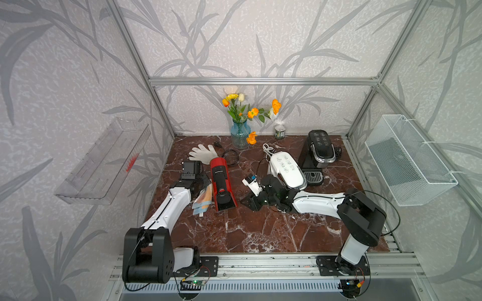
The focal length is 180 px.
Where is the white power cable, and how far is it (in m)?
(267, 149), 1.112 m
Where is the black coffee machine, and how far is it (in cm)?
(316, 152), 84.4 cm
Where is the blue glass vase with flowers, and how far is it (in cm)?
(241, 136), 107.8 cm
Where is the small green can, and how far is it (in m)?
(280, 131), 1.180 m
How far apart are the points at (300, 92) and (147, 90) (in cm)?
82.8
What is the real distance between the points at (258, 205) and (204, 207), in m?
0.22
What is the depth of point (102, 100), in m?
0.70
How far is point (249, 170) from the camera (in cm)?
106.1
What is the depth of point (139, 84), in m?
0.92
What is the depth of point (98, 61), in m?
0.68
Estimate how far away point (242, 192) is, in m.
0.97
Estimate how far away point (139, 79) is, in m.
0.92
